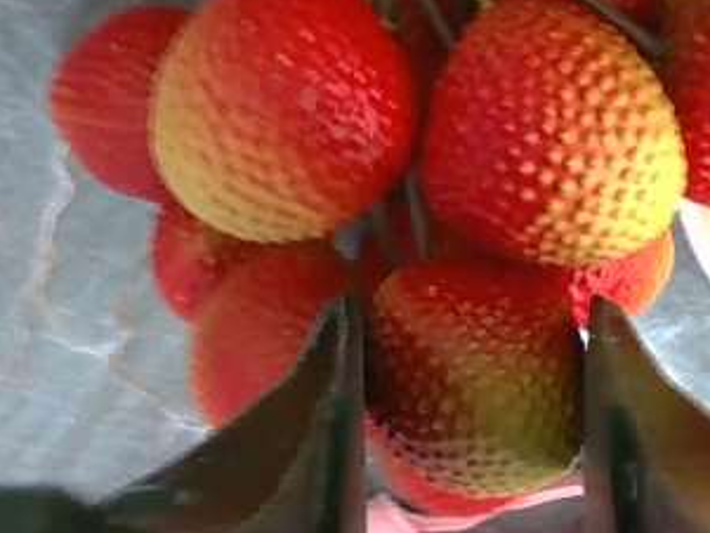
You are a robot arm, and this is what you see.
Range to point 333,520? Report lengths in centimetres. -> Approx. 8.4 cm.
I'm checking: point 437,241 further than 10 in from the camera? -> No.
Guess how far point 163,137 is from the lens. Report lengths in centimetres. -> Approx. 13.2 cm.
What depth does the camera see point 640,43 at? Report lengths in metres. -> Approx. 0.130 m.
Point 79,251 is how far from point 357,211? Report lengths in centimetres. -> Approx. 10.5 cm.
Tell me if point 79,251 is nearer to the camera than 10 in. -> Yes.
